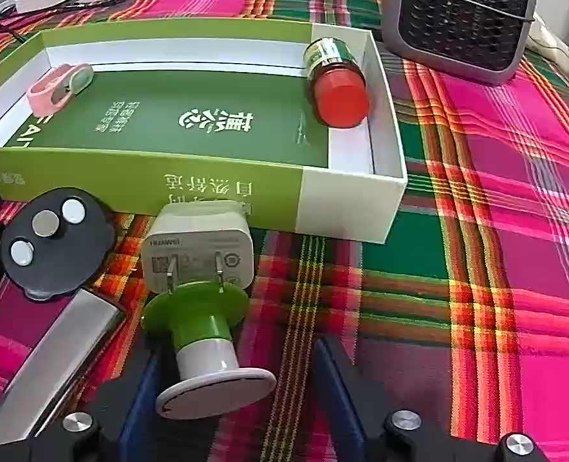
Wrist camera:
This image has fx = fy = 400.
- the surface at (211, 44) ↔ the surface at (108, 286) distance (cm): 18
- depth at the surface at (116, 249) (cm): 15
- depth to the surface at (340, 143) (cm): 20
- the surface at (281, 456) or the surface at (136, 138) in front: surface at (281, 456)
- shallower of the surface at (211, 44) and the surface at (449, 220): surface at (449, 220)
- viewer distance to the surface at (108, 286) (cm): 14
